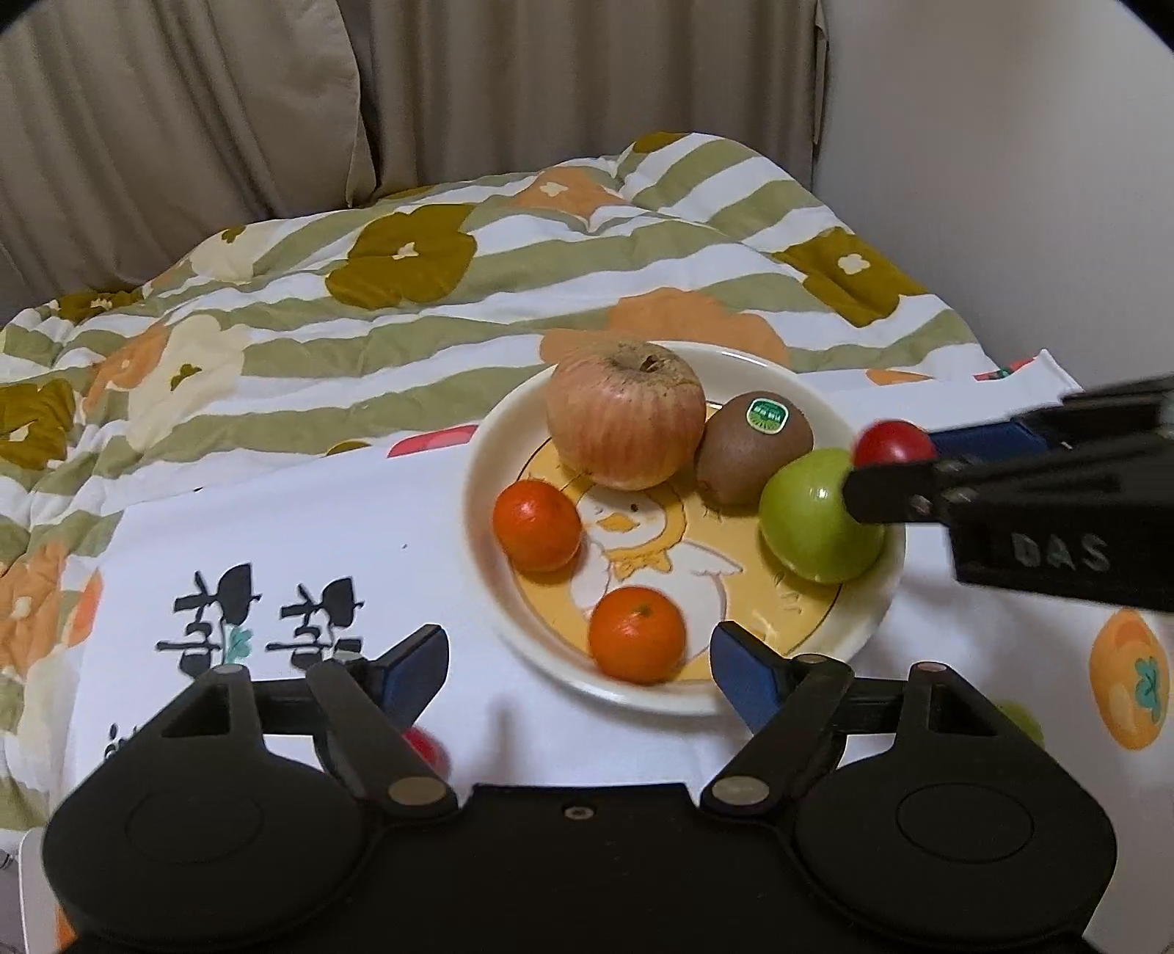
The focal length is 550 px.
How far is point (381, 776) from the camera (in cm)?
6.4
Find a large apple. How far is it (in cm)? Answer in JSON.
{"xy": [624, 423], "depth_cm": 21.6}
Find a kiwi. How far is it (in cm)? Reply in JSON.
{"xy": [753, 448], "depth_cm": 23.0}
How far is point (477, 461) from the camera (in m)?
0.243
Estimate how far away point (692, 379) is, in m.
0.231
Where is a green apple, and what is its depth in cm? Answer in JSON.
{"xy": [815, 518], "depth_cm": 19.9}
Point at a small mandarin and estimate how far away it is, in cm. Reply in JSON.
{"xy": [637, 635], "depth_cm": 18.7}
